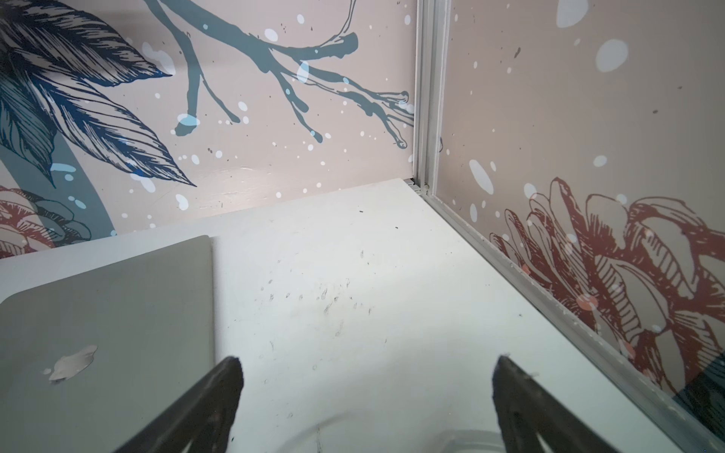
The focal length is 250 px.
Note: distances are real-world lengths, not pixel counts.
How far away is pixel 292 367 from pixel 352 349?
53 mm

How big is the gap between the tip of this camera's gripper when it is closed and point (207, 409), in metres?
0.051

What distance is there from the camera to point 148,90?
0.395 m

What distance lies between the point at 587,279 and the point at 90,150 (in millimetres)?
721

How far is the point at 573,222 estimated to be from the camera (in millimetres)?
292

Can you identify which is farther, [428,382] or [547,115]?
[547,115]

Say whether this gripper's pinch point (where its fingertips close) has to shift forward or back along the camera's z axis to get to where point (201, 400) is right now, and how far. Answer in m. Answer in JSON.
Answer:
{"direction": "back", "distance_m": 0.022}

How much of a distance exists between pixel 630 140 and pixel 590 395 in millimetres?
207

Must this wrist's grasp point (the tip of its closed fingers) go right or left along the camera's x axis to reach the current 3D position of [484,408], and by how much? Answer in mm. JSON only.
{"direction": "right", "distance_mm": 90}

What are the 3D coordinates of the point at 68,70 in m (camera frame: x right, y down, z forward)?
(-0.419, -0.206, 0.361)

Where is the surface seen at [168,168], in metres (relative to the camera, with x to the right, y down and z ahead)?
(-0.339, -0.093, 0.445)

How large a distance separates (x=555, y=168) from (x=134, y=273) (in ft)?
1.696

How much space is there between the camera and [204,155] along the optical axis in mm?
453

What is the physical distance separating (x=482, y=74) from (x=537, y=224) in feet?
0.716

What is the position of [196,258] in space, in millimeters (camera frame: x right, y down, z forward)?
(-212, 40, 325)

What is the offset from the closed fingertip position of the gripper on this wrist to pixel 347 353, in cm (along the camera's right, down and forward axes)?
(-1.3, 5.7, 13.2)

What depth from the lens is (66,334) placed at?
24.2cm

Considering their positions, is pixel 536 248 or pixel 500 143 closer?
pixel 536 248

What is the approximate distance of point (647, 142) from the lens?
0.219 metres

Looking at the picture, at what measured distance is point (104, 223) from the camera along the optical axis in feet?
1.438

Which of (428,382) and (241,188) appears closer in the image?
(428,382)

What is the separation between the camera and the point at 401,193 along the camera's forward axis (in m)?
0.475

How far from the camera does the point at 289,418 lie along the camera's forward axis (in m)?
0.188

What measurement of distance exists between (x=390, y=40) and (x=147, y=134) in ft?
1.458

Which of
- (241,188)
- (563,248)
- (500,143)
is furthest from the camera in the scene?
(241,188)

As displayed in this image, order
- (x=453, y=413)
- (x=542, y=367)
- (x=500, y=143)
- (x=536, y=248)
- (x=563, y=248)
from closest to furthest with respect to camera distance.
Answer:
(x=453, y=413)
(x=542, y=367)
(x=563, y=248)
(x=536, y=248)
(x=500, y=143)

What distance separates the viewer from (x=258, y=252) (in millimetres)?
352
